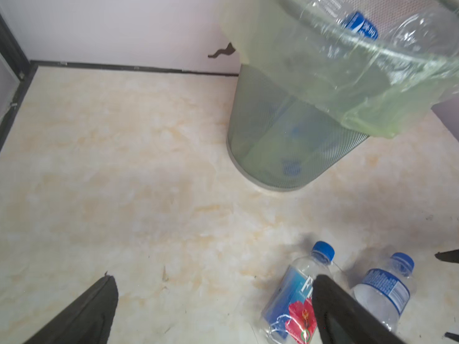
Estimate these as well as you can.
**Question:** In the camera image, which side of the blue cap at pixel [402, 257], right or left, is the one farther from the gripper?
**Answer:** right

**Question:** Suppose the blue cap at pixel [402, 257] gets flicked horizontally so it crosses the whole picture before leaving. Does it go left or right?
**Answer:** left

